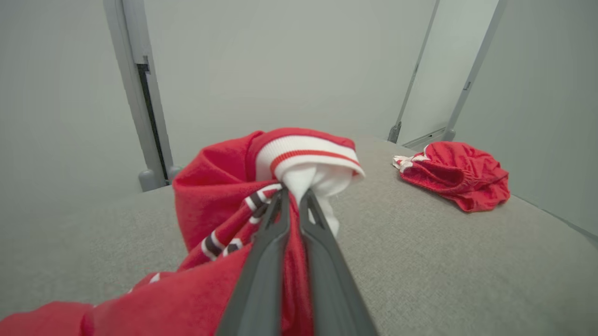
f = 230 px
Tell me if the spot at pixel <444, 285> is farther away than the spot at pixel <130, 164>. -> no
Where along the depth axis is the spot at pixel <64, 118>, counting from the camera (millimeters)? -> 424 mm
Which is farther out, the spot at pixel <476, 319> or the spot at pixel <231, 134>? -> the spot at pixel <231, 134>
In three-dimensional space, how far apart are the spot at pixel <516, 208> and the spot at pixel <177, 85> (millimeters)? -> 709 mm
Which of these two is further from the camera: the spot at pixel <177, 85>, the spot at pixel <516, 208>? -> the spot at pixel <177, 85>
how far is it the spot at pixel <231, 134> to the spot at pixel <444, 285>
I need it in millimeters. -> 591 mm
